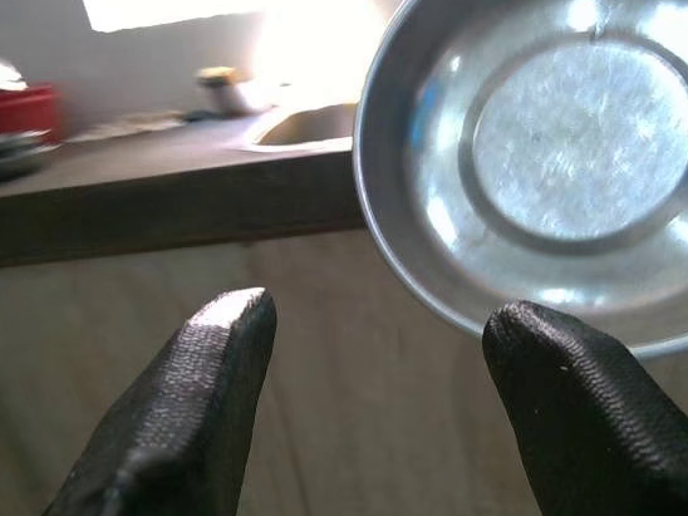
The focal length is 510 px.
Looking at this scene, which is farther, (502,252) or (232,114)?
(232,114)

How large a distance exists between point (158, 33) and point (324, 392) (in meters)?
0.781

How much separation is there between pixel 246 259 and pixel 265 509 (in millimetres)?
445

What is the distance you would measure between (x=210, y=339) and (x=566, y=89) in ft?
0.583

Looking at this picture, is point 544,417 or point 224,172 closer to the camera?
point 544,417

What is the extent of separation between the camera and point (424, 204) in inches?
8.25

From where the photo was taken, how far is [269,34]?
0.994 m

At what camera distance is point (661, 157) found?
0.182 metres

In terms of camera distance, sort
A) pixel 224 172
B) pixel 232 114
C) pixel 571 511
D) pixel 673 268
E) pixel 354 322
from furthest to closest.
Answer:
pixel 232 114
pixel 354 322
pixel 224 172
pixel 673 268
pixel 571 511

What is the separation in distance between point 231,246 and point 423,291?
0.441 m

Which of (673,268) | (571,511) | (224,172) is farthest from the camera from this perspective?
(224,172)

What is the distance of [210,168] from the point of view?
1.773 ft

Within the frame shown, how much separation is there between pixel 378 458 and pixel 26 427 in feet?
1.915

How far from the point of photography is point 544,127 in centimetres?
19.7

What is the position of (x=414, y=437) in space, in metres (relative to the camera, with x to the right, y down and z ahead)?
(0.097, 0.246, 0.694)

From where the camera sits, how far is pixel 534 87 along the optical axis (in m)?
0.200

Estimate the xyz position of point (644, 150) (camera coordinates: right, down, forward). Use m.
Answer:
(0.108, -0.039, 0.184)

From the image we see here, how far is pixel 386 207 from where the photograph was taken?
198 millimetres

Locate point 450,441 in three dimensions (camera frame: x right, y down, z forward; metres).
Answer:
(0.145, 0.250, 0.690)

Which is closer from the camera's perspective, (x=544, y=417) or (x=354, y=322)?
(x=544, y=417)

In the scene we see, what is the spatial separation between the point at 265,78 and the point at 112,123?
0.334 meters

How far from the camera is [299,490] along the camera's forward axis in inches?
30.37

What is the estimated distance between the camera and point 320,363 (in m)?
0.650
